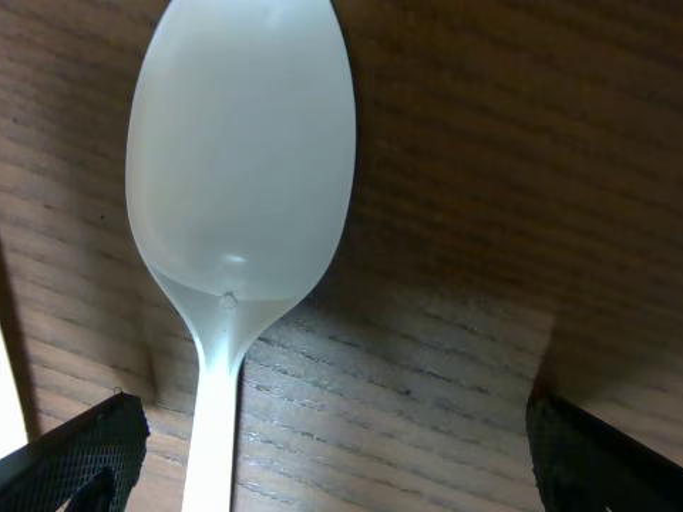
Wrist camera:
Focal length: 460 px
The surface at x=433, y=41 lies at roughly 0.069 m from the camera.
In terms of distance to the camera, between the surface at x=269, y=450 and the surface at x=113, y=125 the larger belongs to the surface at x=269, y=450.
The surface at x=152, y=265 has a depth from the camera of 0.085 m.
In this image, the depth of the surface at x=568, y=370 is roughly 0.090 m.
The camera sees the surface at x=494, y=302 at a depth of 0.085 m.
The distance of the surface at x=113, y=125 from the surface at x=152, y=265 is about 0.025 m.
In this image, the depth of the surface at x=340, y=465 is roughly 0.104 m.
